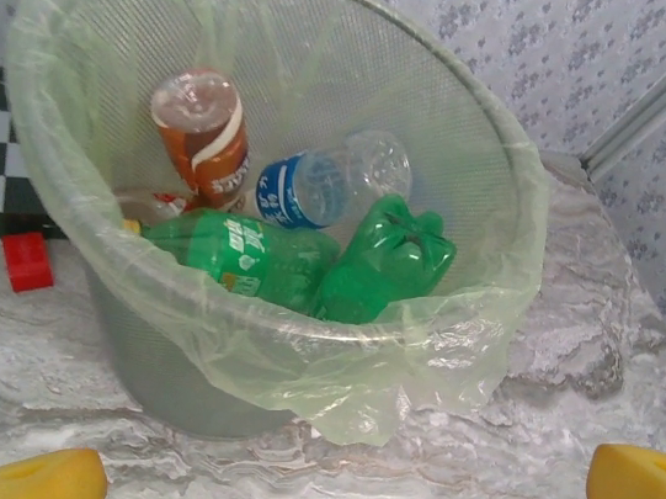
Carrying the green bottle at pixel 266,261 to the small red block at pixel 28,267 means a horizontal move to the left in the frame.
Left/right direction to push the bin at pixel 324,67 to the small red block at pixel 28,267: left.
the on-screen vertical direction for getting the green bottle to the bin at pixel 324,67 is up
The small red block at pixel 28,267 is the target; the vertical direction the bin at pixel 324,67 needs to travel in the image is down.
